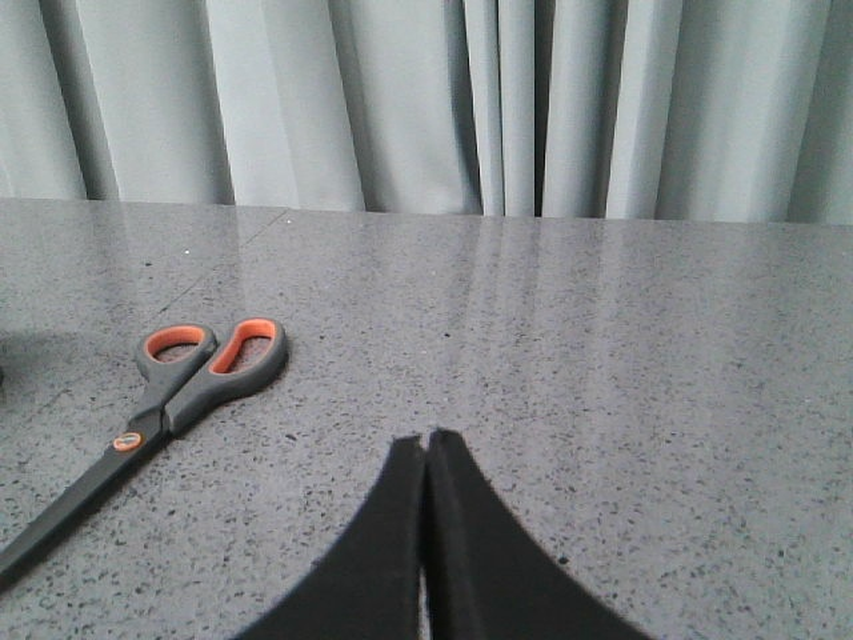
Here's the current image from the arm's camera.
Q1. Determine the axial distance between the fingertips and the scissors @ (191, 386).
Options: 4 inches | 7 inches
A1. 7 inches

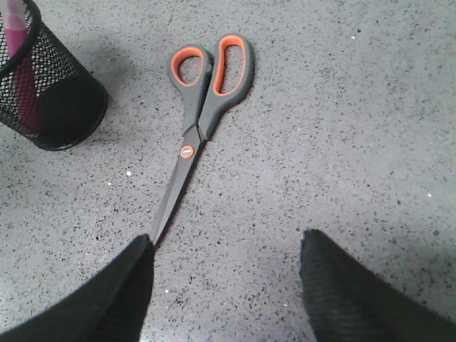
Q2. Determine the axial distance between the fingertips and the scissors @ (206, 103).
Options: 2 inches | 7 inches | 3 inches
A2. 7 inches

